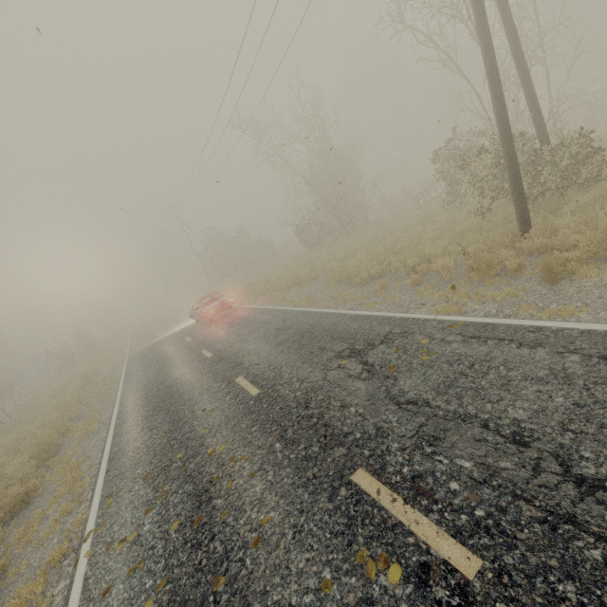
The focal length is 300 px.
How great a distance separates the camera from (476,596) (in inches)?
86.8

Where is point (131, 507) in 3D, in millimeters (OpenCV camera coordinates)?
(-2964, 3520, 5227)

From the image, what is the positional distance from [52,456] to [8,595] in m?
6.27

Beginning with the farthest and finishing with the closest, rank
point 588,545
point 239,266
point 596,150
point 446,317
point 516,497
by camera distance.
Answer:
1. point 239,266
2. point 596,150
3. point 446,317
4. point 516,497
5. point 588,545

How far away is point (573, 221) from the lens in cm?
750

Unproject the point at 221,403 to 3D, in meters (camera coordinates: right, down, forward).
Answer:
(-1.92, 2.35, 7.12)

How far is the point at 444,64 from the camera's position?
12.1m

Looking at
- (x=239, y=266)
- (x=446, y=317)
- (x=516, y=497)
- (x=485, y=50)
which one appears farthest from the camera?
(x=239, y=266)

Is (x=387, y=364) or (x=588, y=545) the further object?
(x=387, y=364)

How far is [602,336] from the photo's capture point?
12.9 ft

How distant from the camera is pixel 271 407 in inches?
232

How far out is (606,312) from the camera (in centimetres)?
446

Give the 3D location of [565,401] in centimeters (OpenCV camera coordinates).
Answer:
(283, 106, 327)

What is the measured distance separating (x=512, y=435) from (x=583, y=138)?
32.1 feet

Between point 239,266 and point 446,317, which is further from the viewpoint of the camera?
point 239,266

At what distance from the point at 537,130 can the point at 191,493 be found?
1282 cm

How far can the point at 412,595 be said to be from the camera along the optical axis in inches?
93.7

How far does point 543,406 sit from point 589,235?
4.52 metres

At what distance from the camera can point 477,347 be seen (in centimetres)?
479

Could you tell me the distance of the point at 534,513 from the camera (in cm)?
249

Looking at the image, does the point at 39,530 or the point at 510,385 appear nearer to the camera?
the point at 510,385
